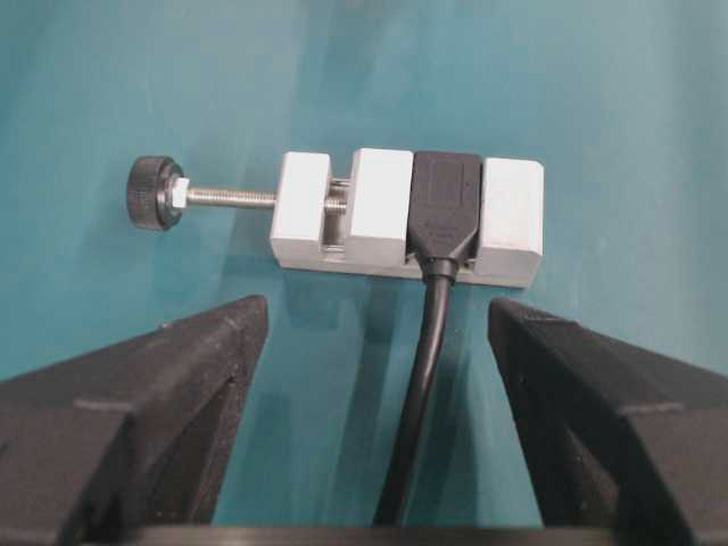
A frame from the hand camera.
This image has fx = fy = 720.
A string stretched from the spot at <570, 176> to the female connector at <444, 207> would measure 5 cm.
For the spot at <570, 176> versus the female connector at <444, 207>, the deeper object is the spot at <570, 176>.
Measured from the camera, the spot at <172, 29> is 22 cm away.
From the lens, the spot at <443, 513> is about 16 cm away.
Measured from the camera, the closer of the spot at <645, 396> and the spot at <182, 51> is the spot at <645, 396>.
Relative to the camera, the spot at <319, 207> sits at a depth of 17 cm.
